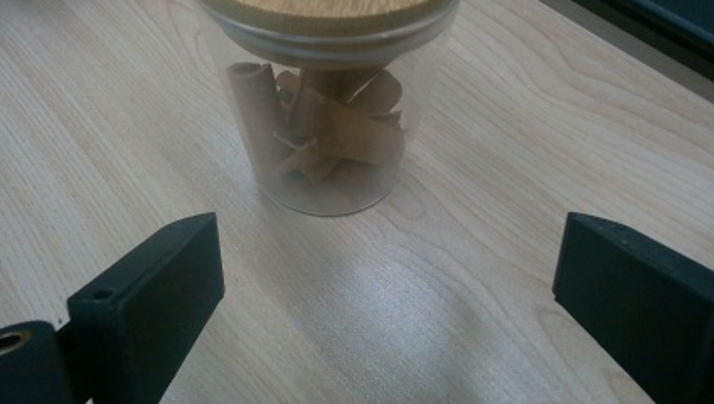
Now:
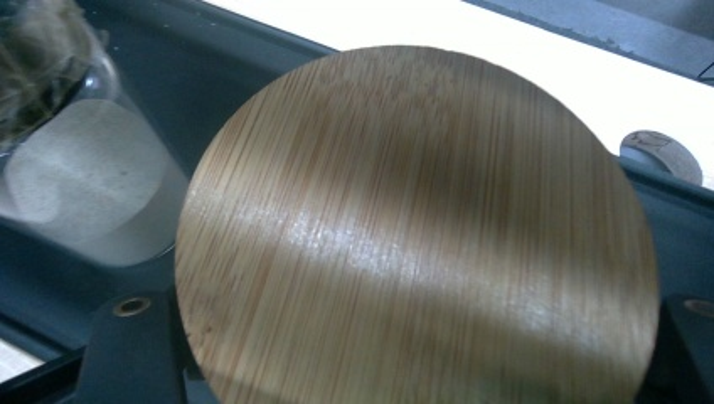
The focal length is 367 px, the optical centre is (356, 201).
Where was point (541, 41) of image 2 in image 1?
out of view
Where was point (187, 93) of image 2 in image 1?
out of view
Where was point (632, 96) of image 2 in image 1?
out of view
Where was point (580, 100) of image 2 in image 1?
out of view
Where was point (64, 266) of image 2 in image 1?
out of view
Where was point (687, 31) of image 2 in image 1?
out of view
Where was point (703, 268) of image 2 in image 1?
out of view
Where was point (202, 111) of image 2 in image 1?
out of view
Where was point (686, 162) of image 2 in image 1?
out of view
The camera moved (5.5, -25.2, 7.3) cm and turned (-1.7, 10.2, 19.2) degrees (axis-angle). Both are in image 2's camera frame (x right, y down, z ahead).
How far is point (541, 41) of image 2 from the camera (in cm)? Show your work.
Match in image 1: out of view, so can't triangulate
Depth by eye ≈ 26.2 cm
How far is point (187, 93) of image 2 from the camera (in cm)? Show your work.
Match in image 1: out of view, so can't triangulate
Depth by eye ≈ 20.2 cm
